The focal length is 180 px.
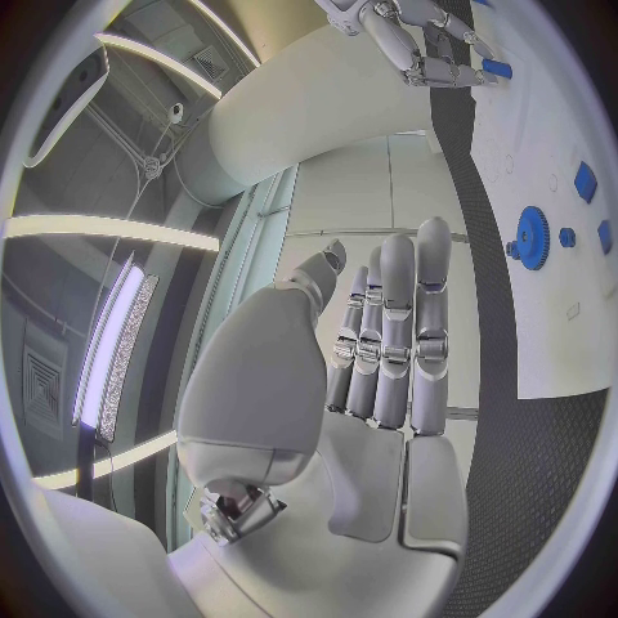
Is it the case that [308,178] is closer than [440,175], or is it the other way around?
[440,175]

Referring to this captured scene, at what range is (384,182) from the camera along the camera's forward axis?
1.239 m

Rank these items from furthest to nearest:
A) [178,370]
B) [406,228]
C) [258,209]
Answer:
[258,209] → [178,370] → [406,228]

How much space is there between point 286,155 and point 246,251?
1.024m

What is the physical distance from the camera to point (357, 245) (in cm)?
122.7

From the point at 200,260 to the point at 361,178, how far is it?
5.809ft

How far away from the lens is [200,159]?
1236 mm

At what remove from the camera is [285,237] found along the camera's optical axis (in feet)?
4.975

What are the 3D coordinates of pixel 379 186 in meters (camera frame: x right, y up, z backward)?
(0.559, 0.830, -1.253)

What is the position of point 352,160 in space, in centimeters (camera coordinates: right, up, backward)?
(38.9, 115.9, -142.5)

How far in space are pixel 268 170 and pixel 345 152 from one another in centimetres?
80.8

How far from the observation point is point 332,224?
53.57 inches

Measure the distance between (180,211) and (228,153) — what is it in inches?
28.17

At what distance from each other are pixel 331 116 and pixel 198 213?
1557 millimetres

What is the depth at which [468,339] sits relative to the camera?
810 mm

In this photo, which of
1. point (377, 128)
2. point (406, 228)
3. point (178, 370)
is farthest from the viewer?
point (178, 370)

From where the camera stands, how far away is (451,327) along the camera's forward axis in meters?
0.847

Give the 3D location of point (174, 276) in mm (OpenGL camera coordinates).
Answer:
(-1445, 296, -1509)

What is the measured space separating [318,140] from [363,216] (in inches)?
22.33

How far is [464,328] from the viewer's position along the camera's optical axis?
0.832 meters

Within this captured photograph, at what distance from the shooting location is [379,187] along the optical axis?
1250mm

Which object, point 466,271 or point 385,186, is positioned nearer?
point 466,271
